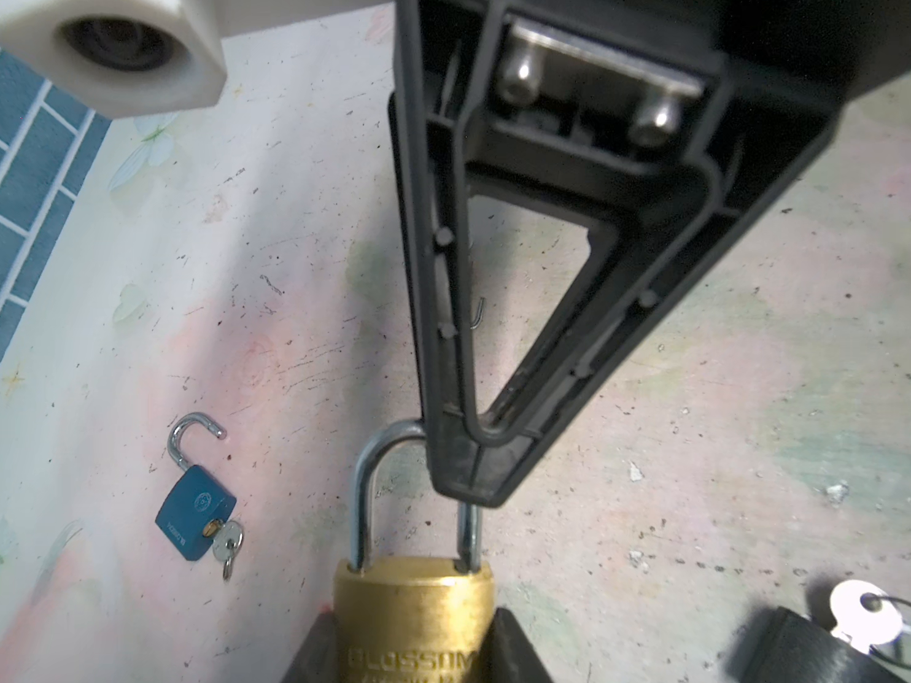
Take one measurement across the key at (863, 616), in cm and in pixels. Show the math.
Actual size ≈ 2.0 cm
Opposite edges: (847, 642), (880, 589)
Size in the image = √((880 - 847)² + (642 - 589)²) = 62 px
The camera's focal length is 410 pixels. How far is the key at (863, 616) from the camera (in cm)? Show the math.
Distance from the camera = focal length × actual size / size in the image = 410 × 2.0 / 62 = 13.2 cm
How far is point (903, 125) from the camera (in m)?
0.176
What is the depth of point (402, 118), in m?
0.065
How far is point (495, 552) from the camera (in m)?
0.180
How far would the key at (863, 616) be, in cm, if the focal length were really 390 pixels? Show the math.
Distance from the camera = focal length × actual size / size in the image = 390 × 2.0 / 62 = 12.6 cm
